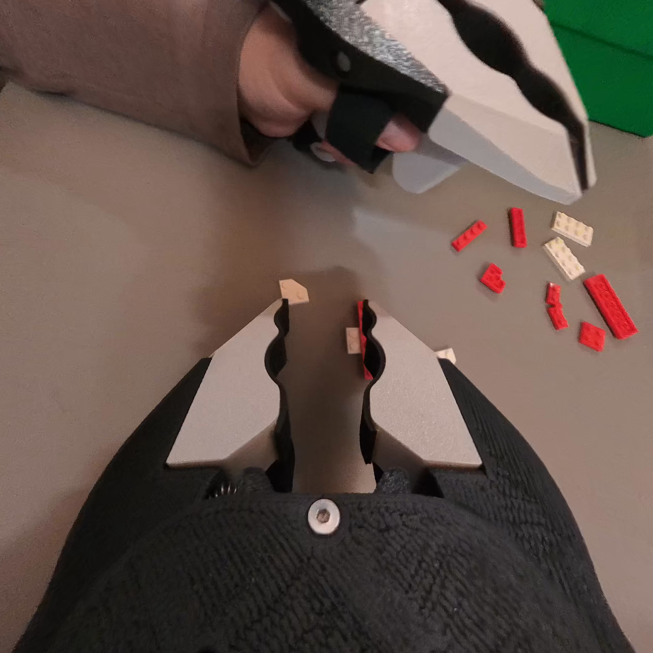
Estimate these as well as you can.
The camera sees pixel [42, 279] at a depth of 153 millimetres.
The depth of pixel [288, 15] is 93 millimetres.
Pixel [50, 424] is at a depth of 138 millimetres.
